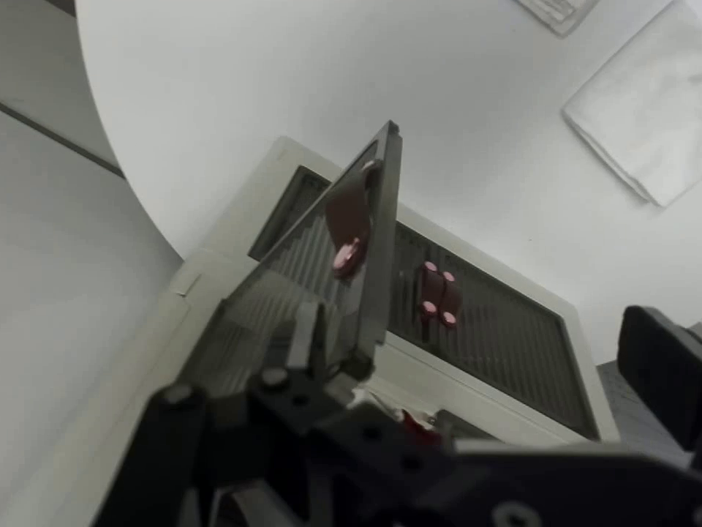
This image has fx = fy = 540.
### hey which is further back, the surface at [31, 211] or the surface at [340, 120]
surface at [31, 211]

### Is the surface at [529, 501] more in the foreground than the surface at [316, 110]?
yes

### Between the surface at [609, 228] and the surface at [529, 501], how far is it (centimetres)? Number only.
66.4

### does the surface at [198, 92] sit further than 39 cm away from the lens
yes

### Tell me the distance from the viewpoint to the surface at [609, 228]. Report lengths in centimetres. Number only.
66.2

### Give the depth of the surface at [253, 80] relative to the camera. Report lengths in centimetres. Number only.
64.4

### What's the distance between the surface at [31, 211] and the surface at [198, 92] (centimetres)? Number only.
34.0

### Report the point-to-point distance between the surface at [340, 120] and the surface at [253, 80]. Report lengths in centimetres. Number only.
11.3

